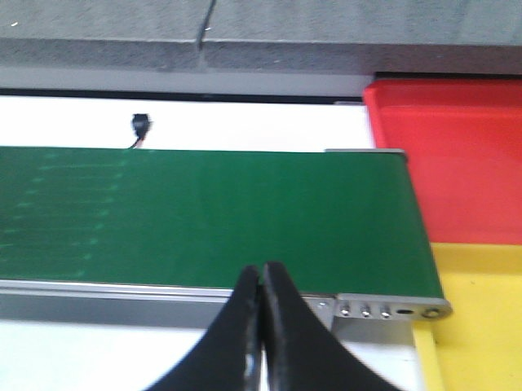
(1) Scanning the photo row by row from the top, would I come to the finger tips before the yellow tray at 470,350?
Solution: Yes.
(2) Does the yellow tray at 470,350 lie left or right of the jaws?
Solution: Right.
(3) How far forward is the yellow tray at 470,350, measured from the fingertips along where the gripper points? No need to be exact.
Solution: 16 cm.
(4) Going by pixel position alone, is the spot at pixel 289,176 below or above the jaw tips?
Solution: Above.
